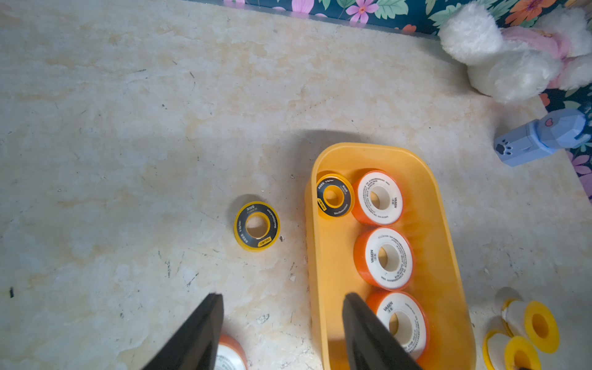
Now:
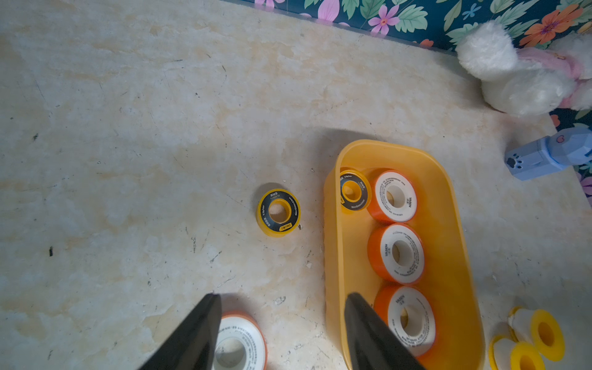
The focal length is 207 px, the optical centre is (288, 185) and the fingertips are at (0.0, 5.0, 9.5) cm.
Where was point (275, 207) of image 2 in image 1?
[254, 220]
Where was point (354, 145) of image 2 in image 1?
[332, 149]
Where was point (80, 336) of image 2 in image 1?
out of view
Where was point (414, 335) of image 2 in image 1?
[404, 343]
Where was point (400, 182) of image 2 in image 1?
[385, 182]
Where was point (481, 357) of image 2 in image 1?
[473, 357]
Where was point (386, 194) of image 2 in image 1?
[370, 196]
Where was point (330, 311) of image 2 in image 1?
[315, 325]
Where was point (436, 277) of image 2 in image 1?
[424, 279]
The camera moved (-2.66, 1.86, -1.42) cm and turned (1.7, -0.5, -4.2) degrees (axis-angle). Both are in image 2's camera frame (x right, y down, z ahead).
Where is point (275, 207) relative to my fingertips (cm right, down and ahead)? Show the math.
Match in image 1: (254, 220)
Lens distortion: small
Corrected for the turn = (254, 220) rotated by (-1.7, 0.5, 4.2) degrees = (253, 224)
Shift in x = 253 - 275 = -22 px
Pixels from centre = 253 - 288 = -35 px
Depth = (focal length · move right - pixels from centre · move ahead) / shift = (207 · (-2.66) - (-35) · (-1.42)) / (-22) = (-550.62 - 49.7) / (-22) = -600.32 / (-22) = 27.3 cm
Right of the camera ≈ -1.7 cm
Down from the camera ≈ 2.7 cm
Offset = (right, down, depth) - fingertips = (-1.7, 2.7, 27.3) - (0.0, 5.0, 9.5) = (-1.7, -2.3, 17.8) cm
Between the fingers? no
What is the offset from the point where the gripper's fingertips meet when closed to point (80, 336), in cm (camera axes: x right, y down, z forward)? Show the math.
Match in image 1: out of view, so can't triangulate
Estimated depth ≈ 19.5 cm
Right of the camera ≈ -19.7 cm
Down from the camera ≈ 13.5 cm
Offset = (right, down, depth) - fingertips = (-19.7, 13.5, 19.5) - (0.0, 5.0, 9.5) = (-19.7, 8.5, 10.0) cm
Between the fingers? no
